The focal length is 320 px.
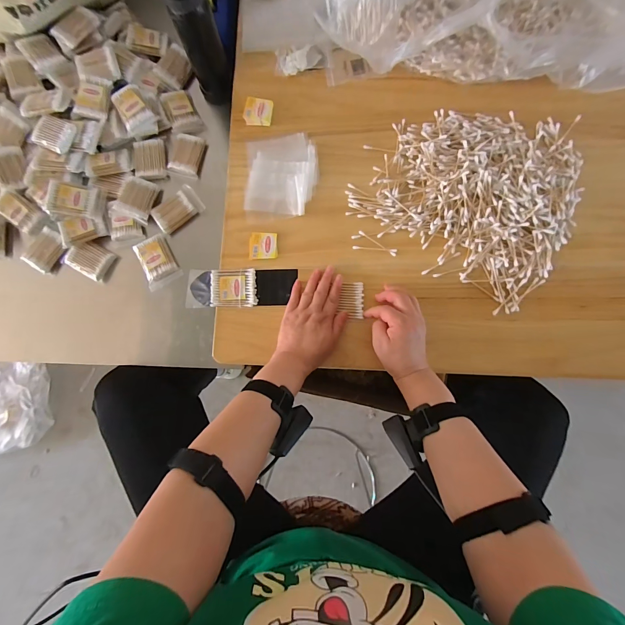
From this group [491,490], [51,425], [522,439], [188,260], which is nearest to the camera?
[491,490]

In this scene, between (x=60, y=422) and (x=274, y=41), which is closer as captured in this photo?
(x=274, y=41)

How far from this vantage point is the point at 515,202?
505mm

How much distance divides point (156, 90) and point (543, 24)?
67.2cm

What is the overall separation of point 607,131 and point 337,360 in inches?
24.94

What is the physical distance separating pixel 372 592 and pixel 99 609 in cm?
19.7

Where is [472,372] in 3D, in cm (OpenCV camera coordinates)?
(26.4, 9.7, 54.4)

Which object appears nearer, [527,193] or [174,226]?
[527,193]

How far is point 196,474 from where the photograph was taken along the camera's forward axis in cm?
30.9

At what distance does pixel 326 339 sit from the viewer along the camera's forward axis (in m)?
0.485

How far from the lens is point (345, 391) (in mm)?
878

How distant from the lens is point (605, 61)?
1.637 feet

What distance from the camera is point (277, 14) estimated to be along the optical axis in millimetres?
570

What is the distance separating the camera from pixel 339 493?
0.971 metres

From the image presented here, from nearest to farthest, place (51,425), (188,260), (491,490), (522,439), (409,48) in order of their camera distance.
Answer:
(491,490) → (409,48) → (522,439) → (188,260) → (51,425)

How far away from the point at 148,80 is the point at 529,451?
0.968m

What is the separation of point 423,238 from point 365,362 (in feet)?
0.732

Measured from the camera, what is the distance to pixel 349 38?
420mm

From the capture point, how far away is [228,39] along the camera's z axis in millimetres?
574

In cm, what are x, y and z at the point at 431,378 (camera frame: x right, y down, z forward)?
(16.4, 8.9, 45.4)

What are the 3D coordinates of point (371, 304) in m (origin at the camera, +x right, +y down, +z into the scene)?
(0.095, -0.015, 0.529)

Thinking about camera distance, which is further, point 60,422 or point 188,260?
point 60,422

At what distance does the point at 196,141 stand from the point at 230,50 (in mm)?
169
